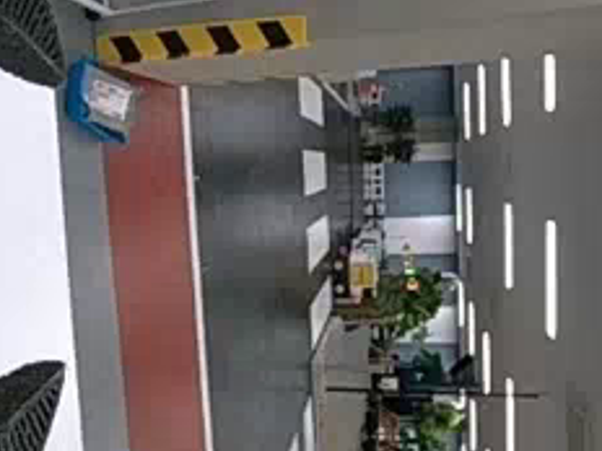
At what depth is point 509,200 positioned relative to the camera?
27.305 ft

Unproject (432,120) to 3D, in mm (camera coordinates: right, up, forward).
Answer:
(3027, 2442, 13106)

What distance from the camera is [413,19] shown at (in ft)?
6.136

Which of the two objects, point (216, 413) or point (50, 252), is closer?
point (50, 252)

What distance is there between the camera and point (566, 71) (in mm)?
5466

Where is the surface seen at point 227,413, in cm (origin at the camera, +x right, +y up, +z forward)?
(-48.1, -121.7, 362.7)

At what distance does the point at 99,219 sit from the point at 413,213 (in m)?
11.401

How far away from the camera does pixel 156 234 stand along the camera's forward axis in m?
2.709

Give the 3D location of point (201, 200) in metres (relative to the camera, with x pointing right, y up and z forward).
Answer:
(-0.592, 0.147, 3.315)

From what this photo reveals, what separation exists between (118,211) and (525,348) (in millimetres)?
6650

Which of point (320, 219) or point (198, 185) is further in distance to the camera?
point (320, 219)

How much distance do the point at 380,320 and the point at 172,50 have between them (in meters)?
7.295

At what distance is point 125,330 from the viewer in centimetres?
236.9

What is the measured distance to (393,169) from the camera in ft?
43.297

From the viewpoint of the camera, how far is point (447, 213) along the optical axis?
13000 mm

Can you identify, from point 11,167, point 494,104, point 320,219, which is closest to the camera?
point 11,167

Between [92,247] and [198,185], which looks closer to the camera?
[92,247]

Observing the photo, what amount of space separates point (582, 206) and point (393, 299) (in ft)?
14.592

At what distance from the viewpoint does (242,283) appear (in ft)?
13.425

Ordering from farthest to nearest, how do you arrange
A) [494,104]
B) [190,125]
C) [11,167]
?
[494,104] → [190,125] → [11,167]

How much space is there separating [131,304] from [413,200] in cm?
1125.5

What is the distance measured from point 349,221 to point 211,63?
354.77 inches

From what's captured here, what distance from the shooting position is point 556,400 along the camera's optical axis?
6.116 m
